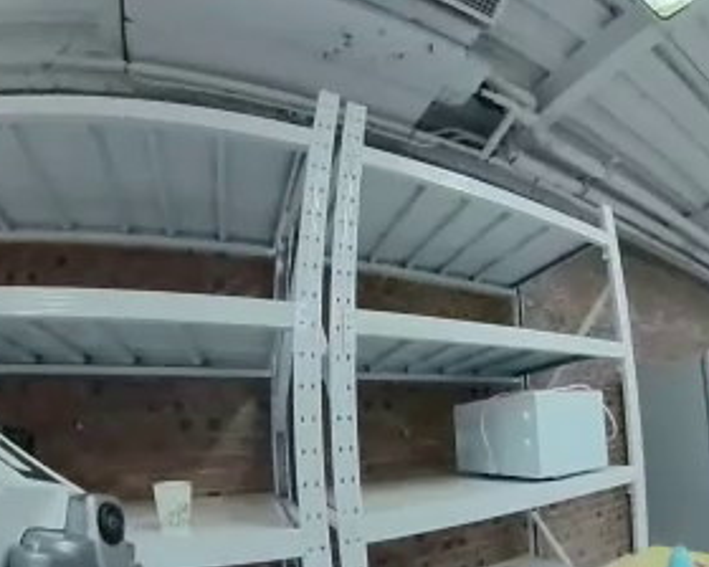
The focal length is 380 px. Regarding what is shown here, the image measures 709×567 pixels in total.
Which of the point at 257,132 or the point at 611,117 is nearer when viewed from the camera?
the point at 257,132

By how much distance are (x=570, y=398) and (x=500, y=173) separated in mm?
1460

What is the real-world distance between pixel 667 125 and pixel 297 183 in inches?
89.15

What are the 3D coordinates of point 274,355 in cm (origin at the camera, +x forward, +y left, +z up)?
(119.8, 24.6, -21.0)

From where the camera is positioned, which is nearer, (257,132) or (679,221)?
(257,132)

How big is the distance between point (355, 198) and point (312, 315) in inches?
12.36

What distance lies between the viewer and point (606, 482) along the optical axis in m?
0.87

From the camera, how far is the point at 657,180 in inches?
92.11

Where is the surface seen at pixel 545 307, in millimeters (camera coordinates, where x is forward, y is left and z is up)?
(1968, -1051, -100)

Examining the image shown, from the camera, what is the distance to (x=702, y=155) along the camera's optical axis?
197.1cm

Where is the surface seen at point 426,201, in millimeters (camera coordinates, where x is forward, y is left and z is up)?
(1201, -211, 258)

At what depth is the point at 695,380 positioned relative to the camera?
1.42 m

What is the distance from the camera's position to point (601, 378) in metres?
1.91

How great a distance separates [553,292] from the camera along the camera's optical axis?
6.652ft

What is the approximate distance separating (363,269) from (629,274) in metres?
2.05

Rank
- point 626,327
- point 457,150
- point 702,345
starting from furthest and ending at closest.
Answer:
1. point 702,345
2. point 457,150
3. point 626,327

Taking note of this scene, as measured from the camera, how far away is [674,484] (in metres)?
1.36

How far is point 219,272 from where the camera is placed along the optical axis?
1.53m

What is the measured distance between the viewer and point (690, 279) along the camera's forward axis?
2.71 metres

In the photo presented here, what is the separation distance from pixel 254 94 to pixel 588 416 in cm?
178.8

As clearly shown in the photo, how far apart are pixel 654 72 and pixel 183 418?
2691 millimetres

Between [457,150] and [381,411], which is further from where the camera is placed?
[457,150]

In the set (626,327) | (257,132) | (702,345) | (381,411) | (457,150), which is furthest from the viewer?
(702,345)
